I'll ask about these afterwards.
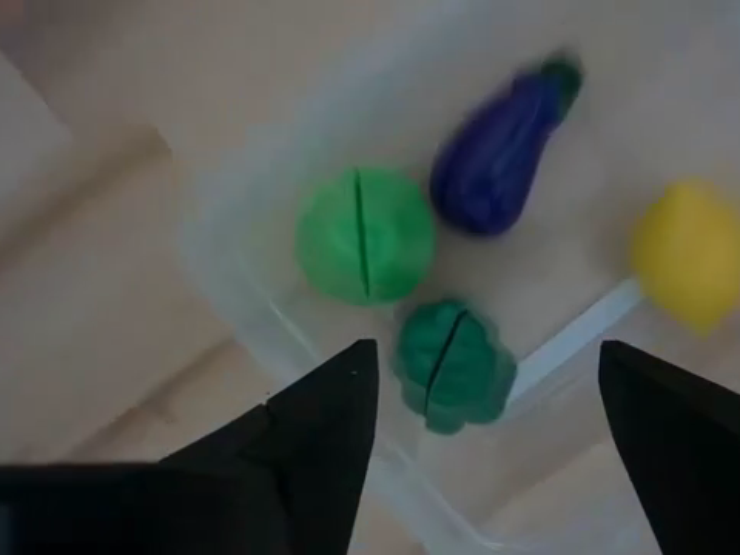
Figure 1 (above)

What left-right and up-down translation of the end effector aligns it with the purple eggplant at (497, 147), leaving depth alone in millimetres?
Right: 7mm and up: 41mm.

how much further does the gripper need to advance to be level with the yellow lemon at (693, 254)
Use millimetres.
72mm.

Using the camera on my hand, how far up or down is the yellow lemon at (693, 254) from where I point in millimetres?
Up: 4mm.

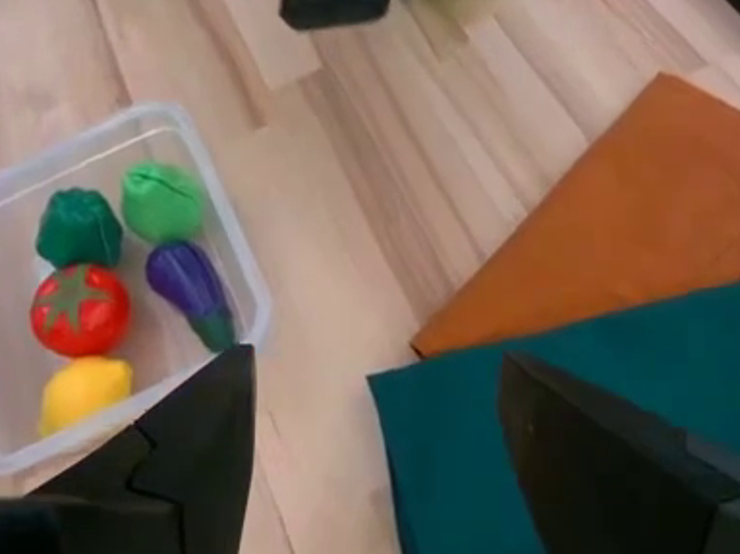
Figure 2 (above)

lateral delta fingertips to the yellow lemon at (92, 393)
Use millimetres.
Left: 127mm.

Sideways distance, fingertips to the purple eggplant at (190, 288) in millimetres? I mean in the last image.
Left: 79mm.

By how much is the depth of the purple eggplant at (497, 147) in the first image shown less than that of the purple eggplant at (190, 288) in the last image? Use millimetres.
185mm.

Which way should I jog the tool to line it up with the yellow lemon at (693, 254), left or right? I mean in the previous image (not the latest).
Right.

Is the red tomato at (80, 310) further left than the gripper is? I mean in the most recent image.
Yes.

